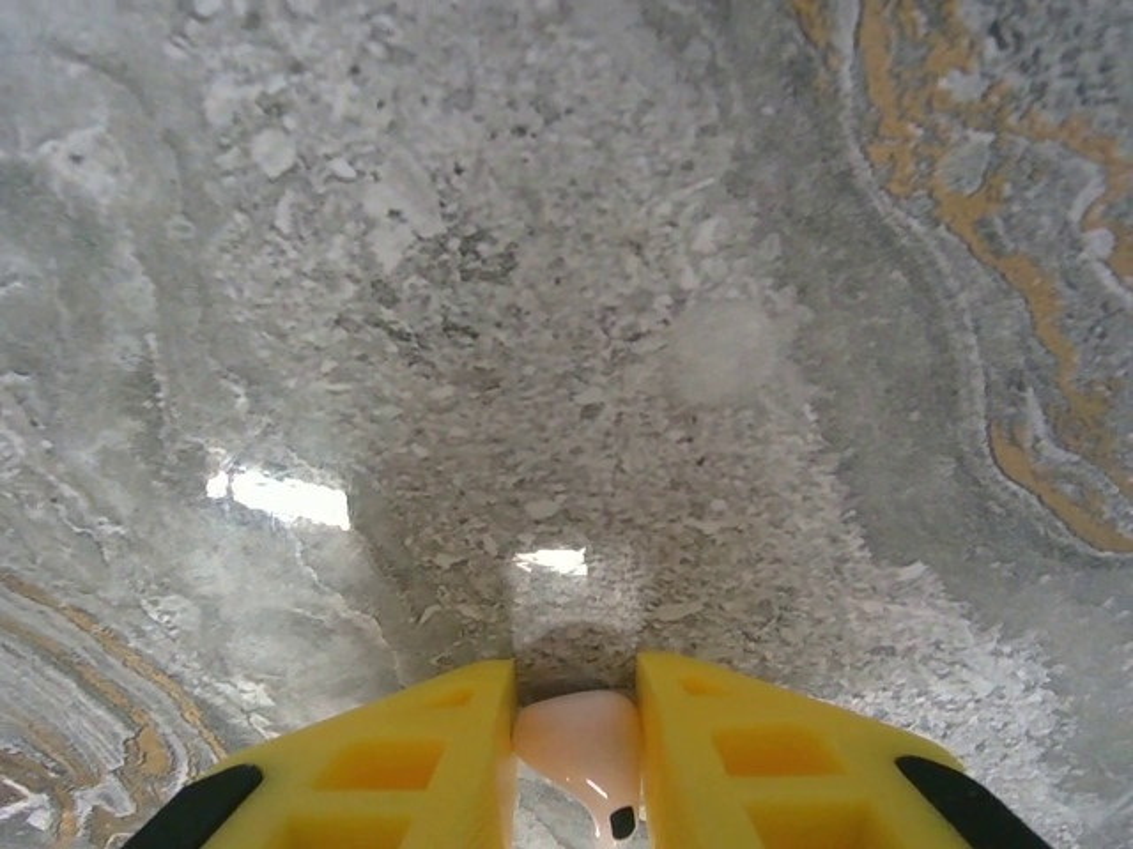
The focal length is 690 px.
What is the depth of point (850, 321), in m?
0.07
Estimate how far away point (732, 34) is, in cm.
6.0
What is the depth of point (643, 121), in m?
0.06
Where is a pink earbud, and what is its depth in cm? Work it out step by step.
Position in the image: (579, 738)
Opposite edges: (531, 769), (639, 769)
Size in pixels = 639 − 531 = 108 px
Real size ≈ 1.4 cm
Depth = focal length × real size ÷ size in pixels = 690 × 1.4 ÷ 108 = 8.9 cm
